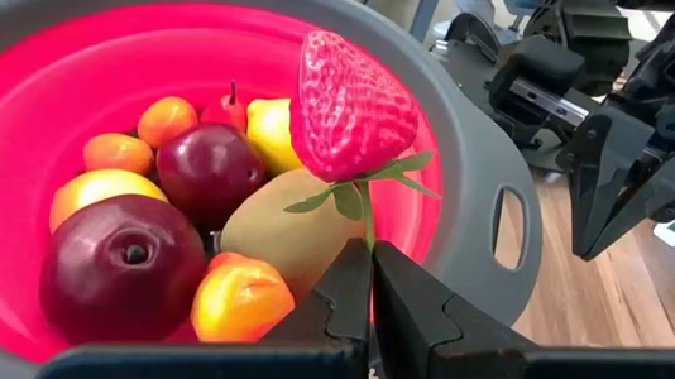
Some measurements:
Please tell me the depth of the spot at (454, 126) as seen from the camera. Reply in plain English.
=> From where the picture was taken, the spot at (454, 126) is about 0.156 meters away.
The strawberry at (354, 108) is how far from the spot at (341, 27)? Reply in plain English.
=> The strawberry at (354, 108) lies at a distance from the spot at (341, 27) of about 0.113 meters.
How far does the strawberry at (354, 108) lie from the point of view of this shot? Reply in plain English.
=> From where the picture was taken, the strawberry at (354, 108) is about 0.096 meters away.
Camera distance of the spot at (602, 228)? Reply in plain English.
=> The distance from the camera to the spot at (602, 228) is 0.218 meters.
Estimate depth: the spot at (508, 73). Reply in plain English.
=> The camera depth at the spot at (508, 73) is 0.257 meters.
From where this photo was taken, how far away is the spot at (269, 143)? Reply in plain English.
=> The image puts the spot at (269, 143) at a depth of 0.188 meters.
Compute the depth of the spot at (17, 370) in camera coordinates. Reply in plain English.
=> The spot at (17, 370) lies at roughly 0.084 meters from the camera.
